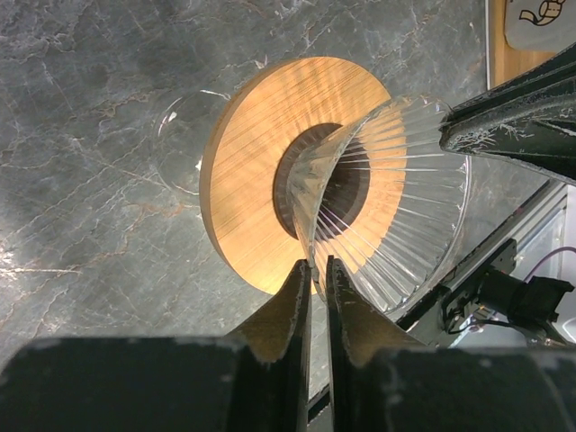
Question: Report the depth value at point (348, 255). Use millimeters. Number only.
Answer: 203

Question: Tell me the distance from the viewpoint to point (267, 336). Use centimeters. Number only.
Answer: 7.8

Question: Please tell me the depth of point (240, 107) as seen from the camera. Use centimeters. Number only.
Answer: 15.7

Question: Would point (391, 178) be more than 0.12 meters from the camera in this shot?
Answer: Yep

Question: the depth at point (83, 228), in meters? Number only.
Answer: 0.277

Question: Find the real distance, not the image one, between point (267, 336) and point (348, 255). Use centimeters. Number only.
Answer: 13.1

